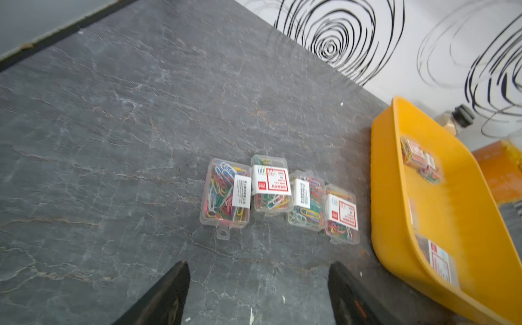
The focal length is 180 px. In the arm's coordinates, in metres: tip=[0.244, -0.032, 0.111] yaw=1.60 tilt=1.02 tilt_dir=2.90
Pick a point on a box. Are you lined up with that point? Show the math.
Box: at (271, 185)
Going straight down, the gripper lands at: (214, 267)
Gap right in the image ≈ 0.054 m
Gap up in the image ≈ 0.083 m
Image right, in the arm's axes = (cos(yaw), sin(yaw)) = (cos(1.60), sin(1.60)) = (-0.029, 1.000)
Image up, in the arm's axes = (-sin(yaw), cos(yaw)) = (-1.000, -0.029)
Move = gap right · image right + gap up · image up = 0.054 · (-0.029, 1.000) + 0.083 · (-1.000, -0.029) = (-0.085, 0.052) m
Goal = tip + move = (0.244, -0.032) + (-0.085, 0.052) = (0.159, 0.020) m
Distance to move = √((-0.085)² + 0.052²) = 0.100 m
Lined up (within 0.02 m)? 0.100 ≥ 0.02, so no
